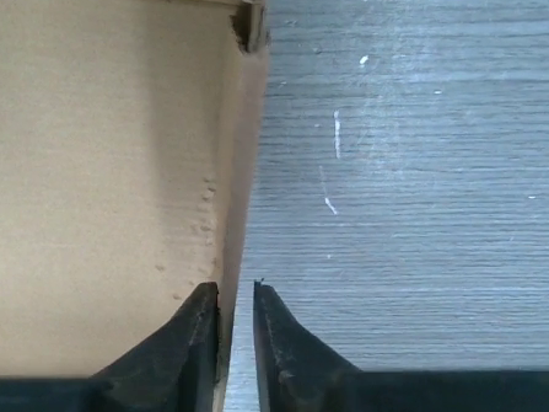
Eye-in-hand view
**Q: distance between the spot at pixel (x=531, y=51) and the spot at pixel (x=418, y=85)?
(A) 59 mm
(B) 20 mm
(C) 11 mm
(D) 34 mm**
D

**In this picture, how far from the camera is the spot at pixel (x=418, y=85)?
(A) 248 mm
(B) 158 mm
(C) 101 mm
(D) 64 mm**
B

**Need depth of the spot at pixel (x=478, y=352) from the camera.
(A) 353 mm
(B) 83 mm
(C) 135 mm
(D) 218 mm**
D

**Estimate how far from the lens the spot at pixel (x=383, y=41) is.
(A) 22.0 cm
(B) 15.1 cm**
B

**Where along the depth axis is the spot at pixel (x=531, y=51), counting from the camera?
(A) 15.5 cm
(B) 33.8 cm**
A

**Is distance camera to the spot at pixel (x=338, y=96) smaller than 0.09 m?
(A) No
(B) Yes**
A

